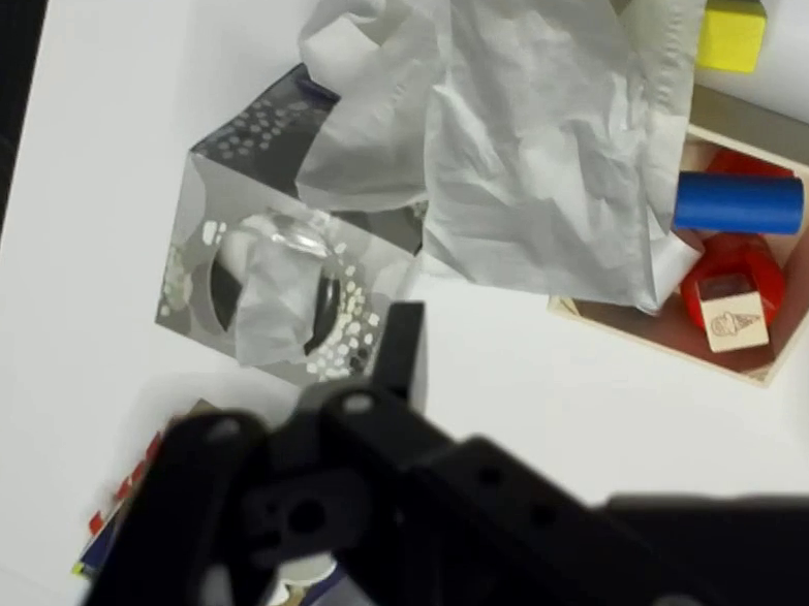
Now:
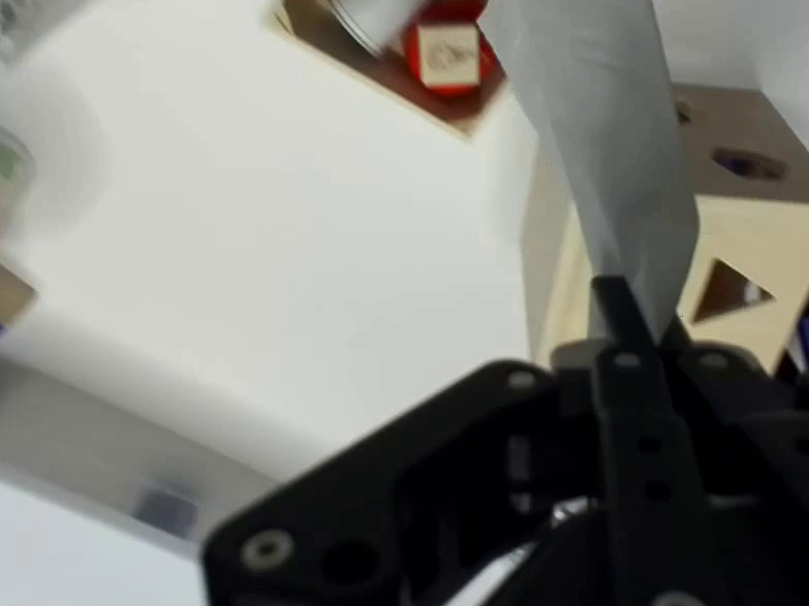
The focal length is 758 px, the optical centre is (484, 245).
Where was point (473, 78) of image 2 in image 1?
[762, 339]
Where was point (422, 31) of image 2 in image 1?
[701, 298]
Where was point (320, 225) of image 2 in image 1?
[617, 448]
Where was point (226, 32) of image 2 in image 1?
[513, 296]
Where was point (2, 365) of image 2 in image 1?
hidden
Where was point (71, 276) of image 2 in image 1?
hidden
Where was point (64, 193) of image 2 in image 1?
hidden
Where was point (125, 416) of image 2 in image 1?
out of view
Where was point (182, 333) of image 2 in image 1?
hidden
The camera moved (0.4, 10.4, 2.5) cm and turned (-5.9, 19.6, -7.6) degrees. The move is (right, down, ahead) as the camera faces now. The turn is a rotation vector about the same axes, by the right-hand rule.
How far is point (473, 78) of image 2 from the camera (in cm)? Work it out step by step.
Same point in image 1: (762, 339)
Lens distortion: small
With the camera's turn undone = (762, 339) rotated by (5.9, -19.6, 7.6) degrees = (482, 274)
Shift in y = 274 - 78 = 196 px
Pixels from centre = 274 - 245 = 29 px
Depth = (focal length * move down - pixels from centre * move ahead) / shift = (758 * 10.4 - 29 * 2.5) / 196 = (7883.2 - 72.5) / 196 = 7810.7 / 196 = 39.9 cm
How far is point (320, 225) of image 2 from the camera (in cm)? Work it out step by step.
Same point in image 1: (617, 448)
Lens distortion: small
With the camera's turn undone = (617, 448) rotated by (5.9, -19.6, 7.6) degrees = (333, 365)
Shift in y = 365 - 225 = 140 px
Pixels from centre = 365 - 245 = 120 px
Depth = (focal length * move down - pixels from centre * move ahead) / shift = (758 * 10.4 - 120 * 2.5) / 140 = (7883.2 - 300) / 140 = 7583.2 / 140 = 54.2 cm
